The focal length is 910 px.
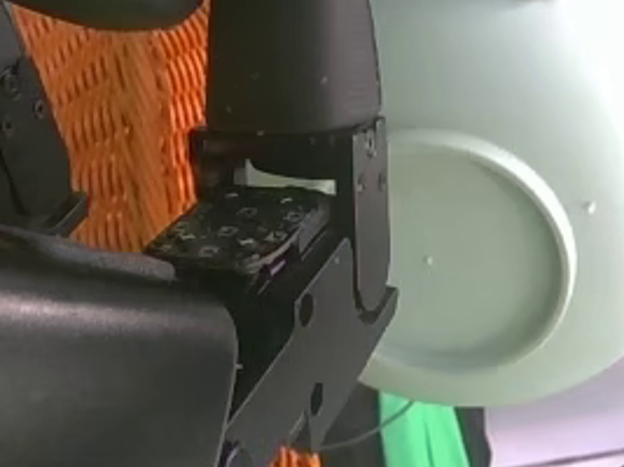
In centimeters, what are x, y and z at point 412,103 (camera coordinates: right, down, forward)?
(3.2, -4.1, 28.9)

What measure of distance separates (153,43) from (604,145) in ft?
0.561

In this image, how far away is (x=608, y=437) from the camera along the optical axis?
2.028 metres

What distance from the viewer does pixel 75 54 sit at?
0.374 m

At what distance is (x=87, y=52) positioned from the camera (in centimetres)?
36.9

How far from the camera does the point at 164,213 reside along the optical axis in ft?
1.076

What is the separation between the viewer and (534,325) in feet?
1.041

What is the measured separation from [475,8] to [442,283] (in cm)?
9.4

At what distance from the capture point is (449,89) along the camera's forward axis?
0.939 ft

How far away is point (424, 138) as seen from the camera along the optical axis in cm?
28.5

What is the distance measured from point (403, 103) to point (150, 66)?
0.369 feet

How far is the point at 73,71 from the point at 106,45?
0.065ft

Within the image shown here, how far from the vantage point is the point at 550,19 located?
28.5 centimetres

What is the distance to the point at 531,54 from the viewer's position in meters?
0.283

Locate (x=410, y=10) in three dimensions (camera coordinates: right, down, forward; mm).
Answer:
(32, -73, 294)

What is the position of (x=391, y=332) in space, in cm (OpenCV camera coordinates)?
(2.8, 3.4, 33.6)
